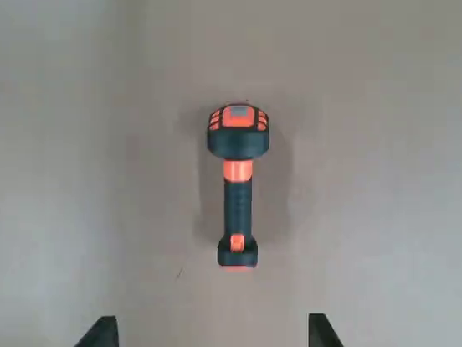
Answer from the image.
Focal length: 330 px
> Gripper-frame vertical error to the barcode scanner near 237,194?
4.0 cm up
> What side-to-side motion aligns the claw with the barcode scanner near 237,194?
1.2 cm to the right
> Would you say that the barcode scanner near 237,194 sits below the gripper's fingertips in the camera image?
no
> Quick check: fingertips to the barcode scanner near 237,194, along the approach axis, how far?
20.3 cm
